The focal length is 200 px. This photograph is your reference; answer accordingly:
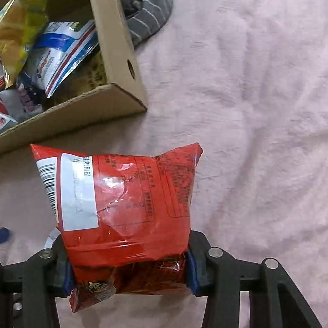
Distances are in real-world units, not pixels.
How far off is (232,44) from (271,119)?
9.6 cm

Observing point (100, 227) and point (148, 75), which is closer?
point (100, 227)

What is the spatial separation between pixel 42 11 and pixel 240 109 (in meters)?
0.206

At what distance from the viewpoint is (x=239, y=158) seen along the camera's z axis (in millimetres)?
154

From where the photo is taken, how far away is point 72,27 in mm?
135

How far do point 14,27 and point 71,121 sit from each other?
0.341ft

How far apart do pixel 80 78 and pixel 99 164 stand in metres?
0.118

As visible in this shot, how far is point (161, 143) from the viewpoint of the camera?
0.556 feet

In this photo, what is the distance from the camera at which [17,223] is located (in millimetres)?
174

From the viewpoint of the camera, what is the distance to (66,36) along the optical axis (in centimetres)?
13.3

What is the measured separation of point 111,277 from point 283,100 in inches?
7.54

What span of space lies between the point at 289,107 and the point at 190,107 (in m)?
0.094

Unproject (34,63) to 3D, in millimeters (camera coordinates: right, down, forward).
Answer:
(-116, -97, 137)

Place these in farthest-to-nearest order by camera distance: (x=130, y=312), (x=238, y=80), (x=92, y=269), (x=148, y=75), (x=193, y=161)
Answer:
1. (x=148, y=75)
2. (x=238, y=80)
3. (x=130, y=312)
4. (x=193, y=161)
5. (x=92, y=269)

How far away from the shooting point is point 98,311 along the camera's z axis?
133 millimetres

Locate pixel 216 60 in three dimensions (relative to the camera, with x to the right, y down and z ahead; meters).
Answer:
(0.058, -0.105, 0.179)

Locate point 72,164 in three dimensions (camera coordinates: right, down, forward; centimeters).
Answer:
(-3.9, 0.0, 7.9)

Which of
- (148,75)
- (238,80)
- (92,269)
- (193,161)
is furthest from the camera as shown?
(148,75)

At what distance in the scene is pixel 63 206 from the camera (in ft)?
0.234

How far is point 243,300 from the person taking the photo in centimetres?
12.1

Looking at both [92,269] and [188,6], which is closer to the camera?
[92,269]

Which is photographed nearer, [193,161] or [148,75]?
[193,161]

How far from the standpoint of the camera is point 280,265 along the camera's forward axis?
0.225 feet
